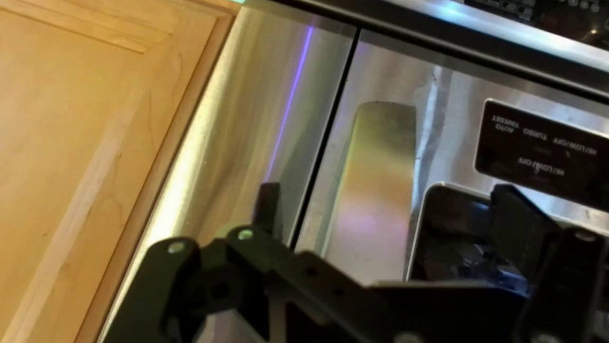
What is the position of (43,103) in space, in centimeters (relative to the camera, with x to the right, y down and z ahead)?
(-20.1, -5.3, 30.3)

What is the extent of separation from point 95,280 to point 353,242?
0.651 feet

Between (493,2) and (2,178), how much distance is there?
2.152 feet

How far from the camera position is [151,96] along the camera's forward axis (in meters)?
0.31

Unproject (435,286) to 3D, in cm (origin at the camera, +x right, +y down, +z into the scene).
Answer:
(3.3, 2.9, 9.6)

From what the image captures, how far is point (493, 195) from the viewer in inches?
6.17

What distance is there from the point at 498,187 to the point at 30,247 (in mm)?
294

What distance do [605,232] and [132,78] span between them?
33.1 cm

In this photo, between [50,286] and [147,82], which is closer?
[50,286]

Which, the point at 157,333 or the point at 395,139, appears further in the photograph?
the point at 395,139

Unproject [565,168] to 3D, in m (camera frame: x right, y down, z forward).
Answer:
(0.142, -0.002, 0.207)

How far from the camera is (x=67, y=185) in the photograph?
0.28 m

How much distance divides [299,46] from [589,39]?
0.61 m

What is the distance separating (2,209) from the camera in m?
0.28

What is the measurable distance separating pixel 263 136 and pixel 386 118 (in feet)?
0.22

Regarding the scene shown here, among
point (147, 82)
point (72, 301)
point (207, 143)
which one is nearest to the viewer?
point (207, 143)

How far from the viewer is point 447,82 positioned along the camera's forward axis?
0.22m

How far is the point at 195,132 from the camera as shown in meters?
0.21

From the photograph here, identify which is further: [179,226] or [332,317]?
[179,226]

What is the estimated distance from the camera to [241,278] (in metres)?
0.12

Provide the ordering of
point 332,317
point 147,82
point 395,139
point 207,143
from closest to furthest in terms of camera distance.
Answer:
point 332,317 < point 395,139 < point 207,143 < point 147,82

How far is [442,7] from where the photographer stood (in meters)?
0.58

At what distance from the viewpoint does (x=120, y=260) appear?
0.27 metres
